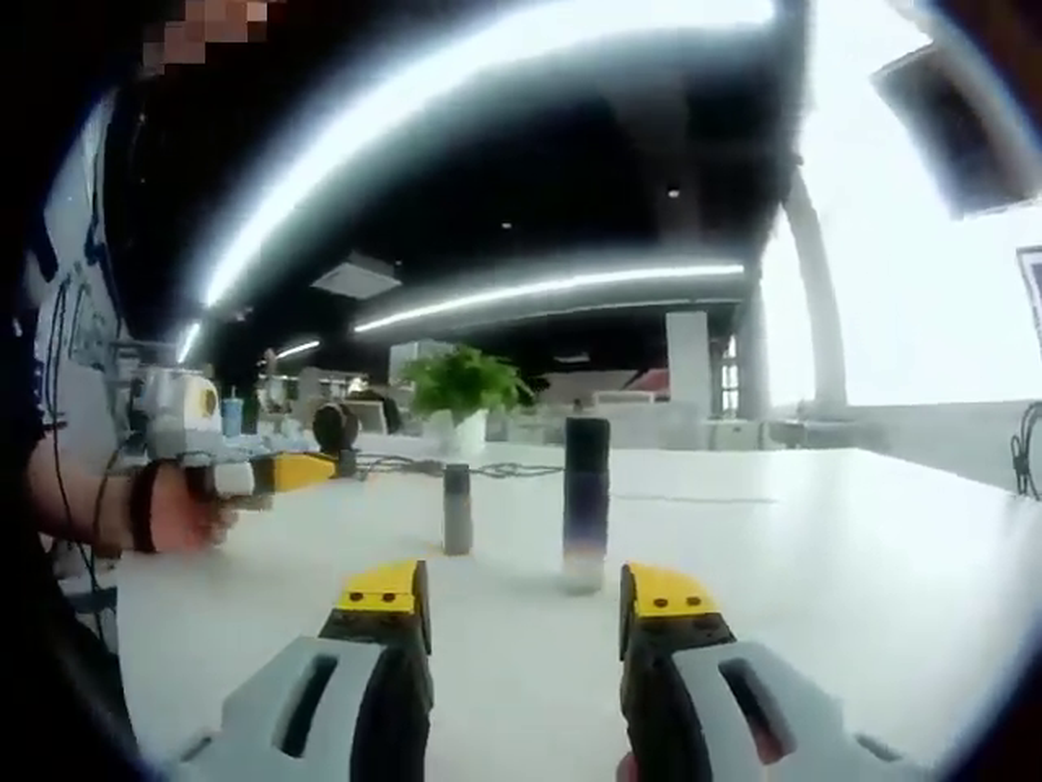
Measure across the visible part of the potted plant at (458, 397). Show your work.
True size ≈ 27.2 cm
Edge pixels: (427, 419), (507, 363)
Apparent size = √((507 - 427)² + (419 - 363)²) = 98 px
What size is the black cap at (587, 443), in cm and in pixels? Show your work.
True size ≈ 3.4 cm
Edge pixels: (587, 417), (587, 471)
Apparent size = 471 - 417 = 54 px
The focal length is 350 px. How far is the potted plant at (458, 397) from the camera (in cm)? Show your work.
Depth = focal length × true size / apparent size = 350 × 27.2 / 98 = 97.1 cm
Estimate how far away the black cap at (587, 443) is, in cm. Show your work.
Depth = focal length × true size / apparent size = 350 × 3.4 / 54 = 22.0 cm
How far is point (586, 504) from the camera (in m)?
0.210
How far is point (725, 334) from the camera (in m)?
4.584
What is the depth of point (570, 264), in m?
3.633
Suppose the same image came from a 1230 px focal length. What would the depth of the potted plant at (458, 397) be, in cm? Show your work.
Depth = focal length × true size / apparent size = 1230 × 27.2 / 98 = 341.4 cm
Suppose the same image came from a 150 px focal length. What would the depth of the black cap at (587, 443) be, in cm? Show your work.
Depth = focal length × true size / apparent size = 150 × 3.4 / 54 = 9.4 cm
